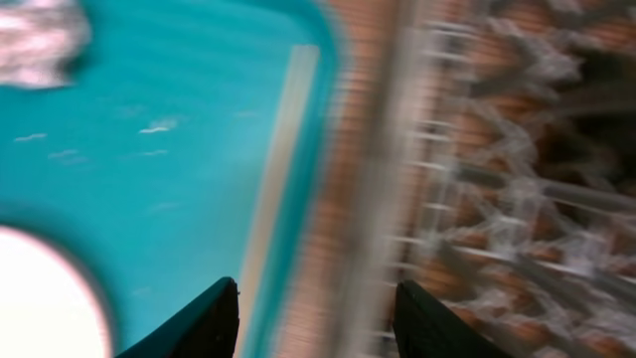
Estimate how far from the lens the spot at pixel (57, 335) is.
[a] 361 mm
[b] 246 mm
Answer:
[b]
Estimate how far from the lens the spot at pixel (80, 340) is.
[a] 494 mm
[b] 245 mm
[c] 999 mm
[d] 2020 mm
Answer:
[b]
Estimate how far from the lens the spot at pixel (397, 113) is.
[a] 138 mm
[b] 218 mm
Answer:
[b]
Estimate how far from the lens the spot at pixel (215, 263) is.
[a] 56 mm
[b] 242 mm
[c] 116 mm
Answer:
[b]
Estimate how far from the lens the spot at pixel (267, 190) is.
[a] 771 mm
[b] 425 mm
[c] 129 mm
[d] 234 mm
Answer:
[d]
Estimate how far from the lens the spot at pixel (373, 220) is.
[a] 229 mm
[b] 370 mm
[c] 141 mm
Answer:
[a]
